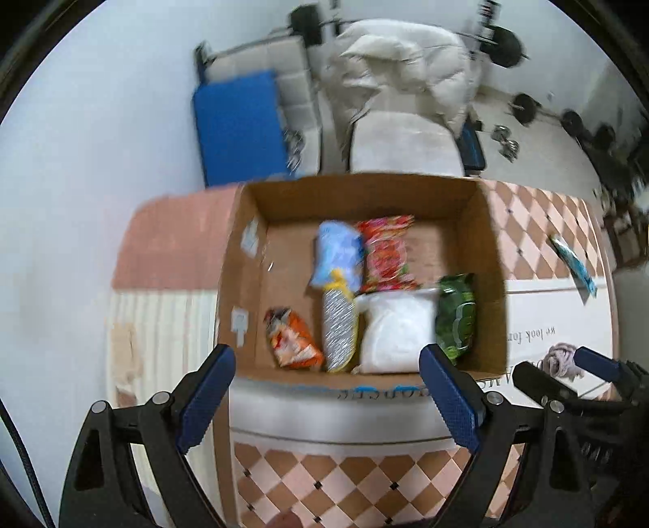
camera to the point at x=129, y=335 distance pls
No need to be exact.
It's 15 in away.
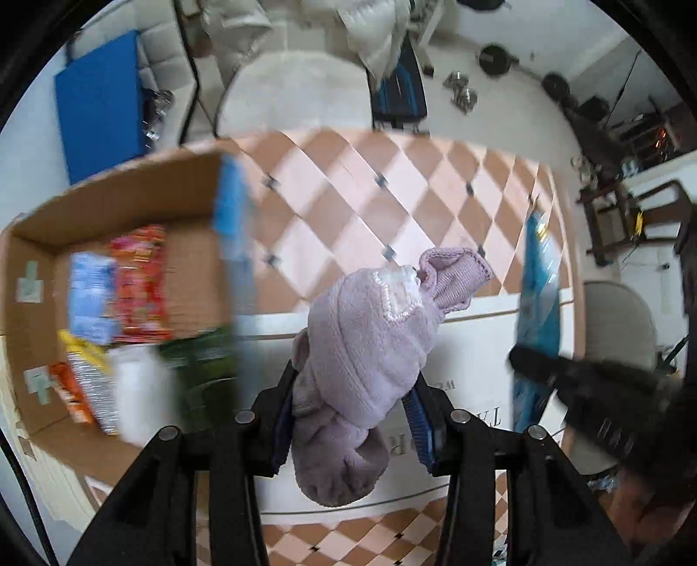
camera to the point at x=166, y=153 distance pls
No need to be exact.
It's 9 in away.
